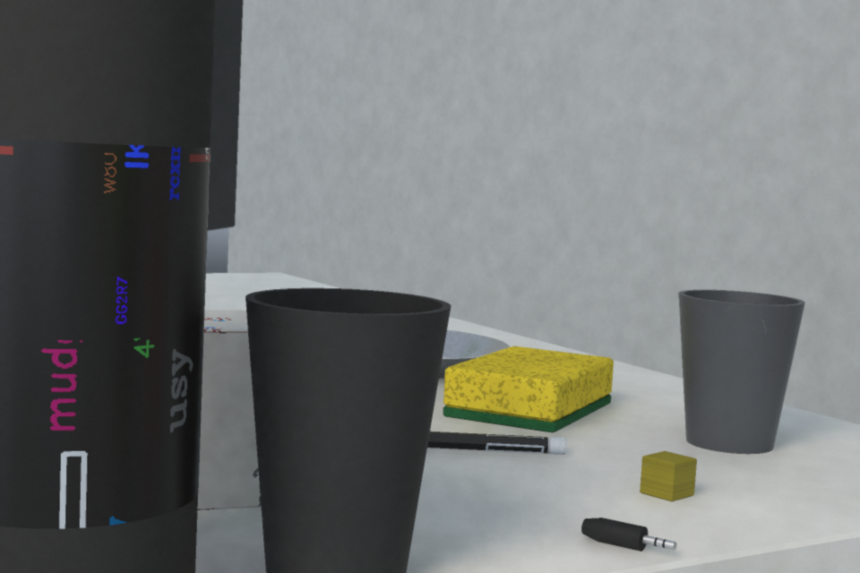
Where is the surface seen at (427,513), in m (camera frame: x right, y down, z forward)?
(-0.001, 0.099, 0.566)

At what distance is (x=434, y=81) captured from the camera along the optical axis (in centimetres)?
452.7

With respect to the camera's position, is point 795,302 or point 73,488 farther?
point 795,302

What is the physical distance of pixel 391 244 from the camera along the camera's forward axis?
15.623 ft

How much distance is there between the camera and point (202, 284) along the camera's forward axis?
16.54 inches

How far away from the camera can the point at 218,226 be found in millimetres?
1083

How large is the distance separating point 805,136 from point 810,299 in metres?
0.414

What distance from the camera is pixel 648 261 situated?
3743 millimetres

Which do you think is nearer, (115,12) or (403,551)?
(115,12)

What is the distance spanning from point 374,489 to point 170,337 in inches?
3.82

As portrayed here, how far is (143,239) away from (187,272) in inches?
0.89

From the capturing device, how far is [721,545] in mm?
542

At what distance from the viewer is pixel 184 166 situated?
0.401 m

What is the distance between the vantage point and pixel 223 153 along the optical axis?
1.082m

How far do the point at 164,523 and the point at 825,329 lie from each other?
120.23 inches

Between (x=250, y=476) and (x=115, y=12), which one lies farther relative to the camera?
(x=250, y=476)

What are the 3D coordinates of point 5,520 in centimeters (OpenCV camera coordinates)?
(-12.6, 7.0, 38.7)
